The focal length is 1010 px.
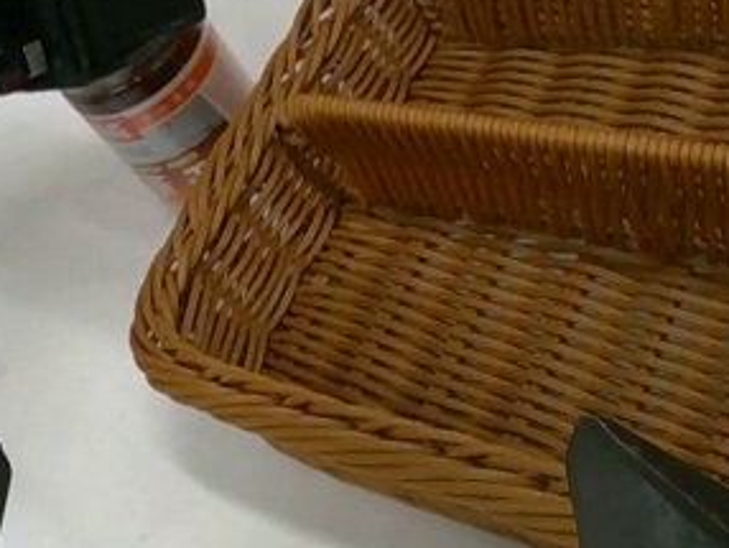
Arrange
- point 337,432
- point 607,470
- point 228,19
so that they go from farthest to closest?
1. point 228,19
2. point 337,432
3. point 607,470

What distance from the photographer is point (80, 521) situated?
1.160 ft

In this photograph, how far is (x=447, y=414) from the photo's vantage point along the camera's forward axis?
1.014ft

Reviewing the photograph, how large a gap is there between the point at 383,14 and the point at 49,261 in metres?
0.185

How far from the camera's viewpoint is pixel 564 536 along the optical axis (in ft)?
0.740

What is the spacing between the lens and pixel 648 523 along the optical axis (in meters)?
0.113

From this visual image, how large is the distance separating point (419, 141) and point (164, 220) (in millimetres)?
154

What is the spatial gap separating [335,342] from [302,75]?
0.301 ft

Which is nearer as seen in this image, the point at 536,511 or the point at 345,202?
the point at 536,511

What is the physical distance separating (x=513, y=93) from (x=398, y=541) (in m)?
0.170

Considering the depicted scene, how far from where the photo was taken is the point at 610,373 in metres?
0.294

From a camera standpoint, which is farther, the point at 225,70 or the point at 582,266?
the point at 225,70

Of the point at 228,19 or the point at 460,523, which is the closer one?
the point at 460,523

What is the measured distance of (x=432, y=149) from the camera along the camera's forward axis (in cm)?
31.3

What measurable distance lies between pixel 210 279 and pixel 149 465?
80 mm

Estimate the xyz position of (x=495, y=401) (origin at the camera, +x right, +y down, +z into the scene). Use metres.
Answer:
(0.039, 0.039, 0.304)

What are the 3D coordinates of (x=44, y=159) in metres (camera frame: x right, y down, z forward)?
(-0.157, -0.056, 0.489)

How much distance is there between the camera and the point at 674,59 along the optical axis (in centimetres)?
35.0

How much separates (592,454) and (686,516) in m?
0.035

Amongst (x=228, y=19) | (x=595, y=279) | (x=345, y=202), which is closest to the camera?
(x=595, y=279)

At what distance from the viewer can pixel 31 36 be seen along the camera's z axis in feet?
0.971

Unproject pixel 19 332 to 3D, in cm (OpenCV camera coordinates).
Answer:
(-14.9, 2.5, 42.4)

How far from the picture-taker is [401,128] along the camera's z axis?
1.014 feet
